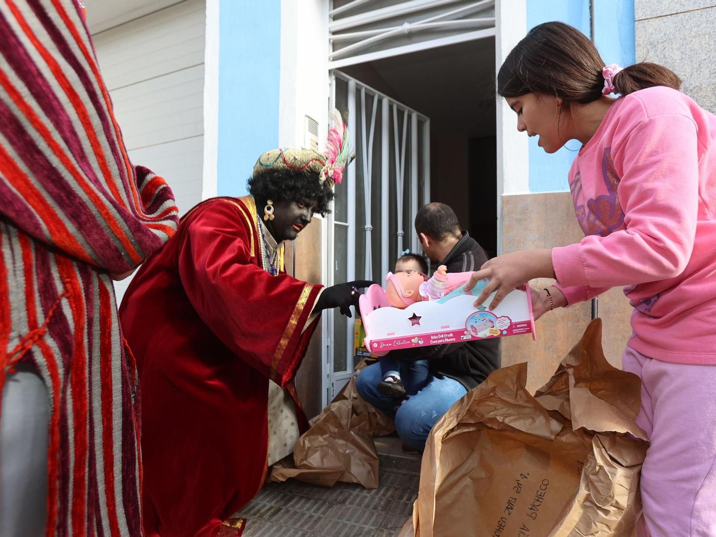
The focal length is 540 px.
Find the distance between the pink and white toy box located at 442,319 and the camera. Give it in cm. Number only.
115.0

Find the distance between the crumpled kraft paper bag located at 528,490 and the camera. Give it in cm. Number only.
120.9

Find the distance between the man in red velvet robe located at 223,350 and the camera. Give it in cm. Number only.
169.1

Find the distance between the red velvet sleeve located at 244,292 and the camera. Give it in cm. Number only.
140.6

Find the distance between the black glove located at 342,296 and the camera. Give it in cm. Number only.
142.5

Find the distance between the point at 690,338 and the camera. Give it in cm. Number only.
101.0

